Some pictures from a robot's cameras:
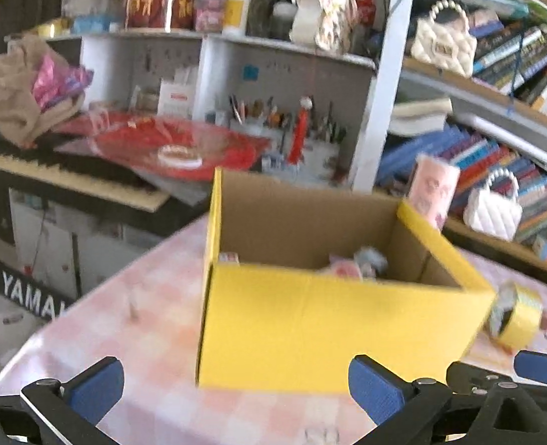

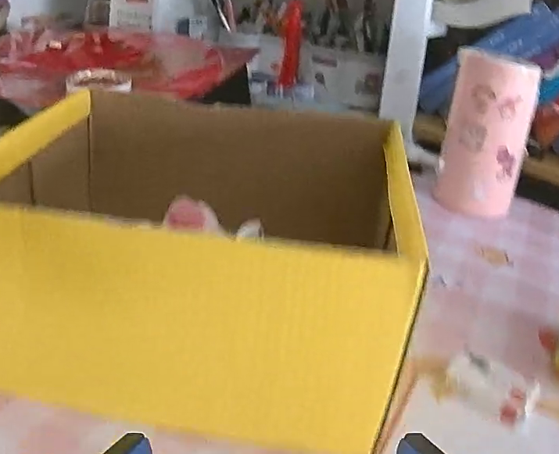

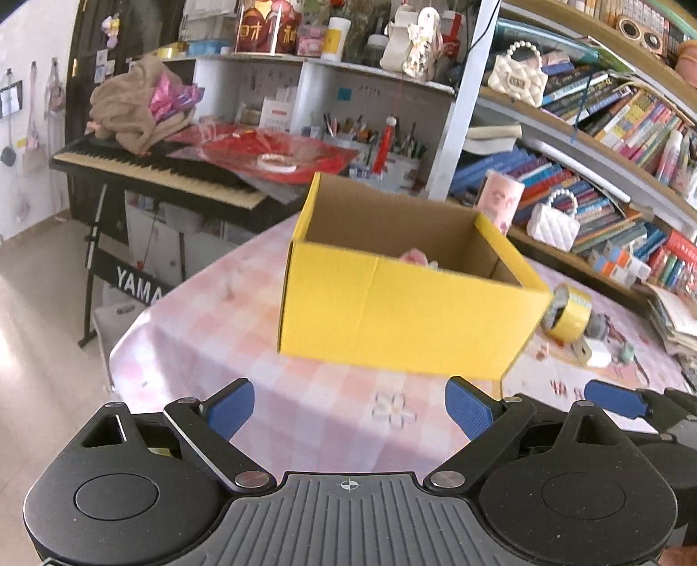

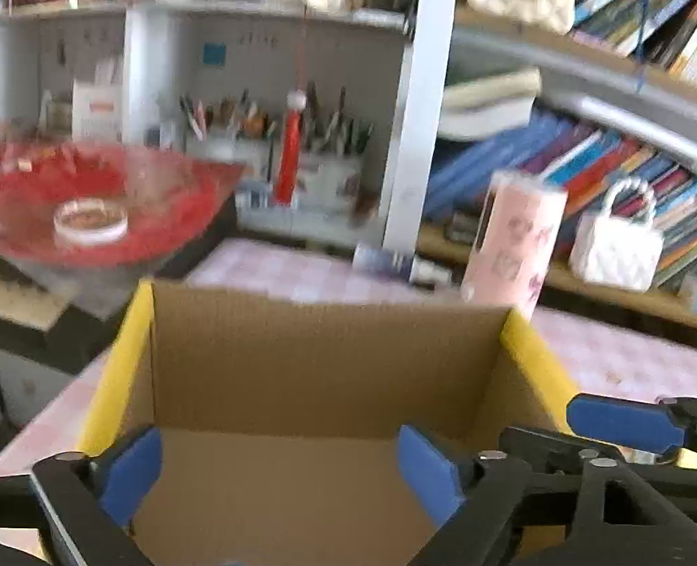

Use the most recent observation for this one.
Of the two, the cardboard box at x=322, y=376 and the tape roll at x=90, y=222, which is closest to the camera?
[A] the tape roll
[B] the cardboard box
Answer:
B
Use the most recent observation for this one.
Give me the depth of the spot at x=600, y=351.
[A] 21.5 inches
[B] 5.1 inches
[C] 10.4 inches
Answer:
A
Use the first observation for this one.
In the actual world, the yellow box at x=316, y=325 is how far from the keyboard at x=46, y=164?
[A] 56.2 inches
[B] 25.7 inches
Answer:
B
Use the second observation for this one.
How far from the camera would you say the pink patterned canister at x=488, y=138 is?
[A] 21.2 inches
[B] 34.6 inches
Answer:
A
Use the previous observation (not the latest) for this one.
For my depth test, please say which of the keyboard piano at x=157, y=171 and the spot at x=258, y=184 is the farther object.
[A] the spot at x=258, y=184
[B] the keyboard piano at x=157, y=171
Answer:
B
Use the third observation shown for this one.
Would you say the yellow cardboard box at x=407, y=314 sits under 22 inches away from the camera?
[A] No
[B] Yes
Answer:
B
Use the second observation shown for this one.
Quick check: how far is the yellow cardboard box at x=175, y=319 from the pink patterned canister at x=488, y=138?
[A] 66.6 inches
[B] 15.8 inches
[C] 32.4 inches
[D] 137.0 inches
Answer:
B
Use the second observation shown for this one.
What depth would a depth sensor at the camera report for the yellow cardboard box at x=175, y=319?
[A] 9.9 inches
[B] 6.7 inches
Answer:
A
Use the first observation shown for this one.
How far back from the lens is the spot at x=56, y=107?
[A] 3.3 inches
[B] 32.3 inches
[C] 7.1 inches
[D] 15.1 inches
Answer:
B
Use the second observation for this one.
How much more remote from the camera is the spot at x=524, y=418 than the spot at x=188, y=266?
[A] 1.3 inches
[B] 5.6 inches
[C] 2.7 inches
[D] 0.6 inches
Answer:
C
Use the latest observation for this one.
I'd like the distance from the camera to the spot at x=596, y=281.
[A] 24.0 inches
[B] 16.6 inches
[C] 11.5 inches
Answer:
A
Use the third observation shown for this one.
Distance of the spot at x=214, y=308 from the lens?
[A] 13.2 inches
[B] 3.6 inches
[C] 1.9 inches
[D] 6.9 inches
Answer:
A
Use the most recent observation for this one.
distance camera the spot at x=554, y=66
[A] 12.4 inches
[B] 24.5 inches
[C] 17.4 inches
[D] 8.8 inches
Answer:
B
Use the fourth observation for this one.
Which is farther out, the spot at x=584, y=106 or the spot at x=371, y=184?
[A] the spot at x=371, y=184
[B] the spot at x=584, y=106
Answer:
A
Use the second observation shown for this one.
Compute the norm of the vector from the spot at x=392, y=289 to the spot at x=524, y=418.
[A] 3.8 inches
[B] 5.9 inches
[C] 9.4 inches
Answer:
B
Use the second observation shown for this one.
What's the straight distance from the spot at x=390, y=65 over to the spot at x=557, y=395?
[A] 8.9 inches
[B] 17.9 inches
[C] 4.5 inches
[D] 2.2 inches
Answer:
B
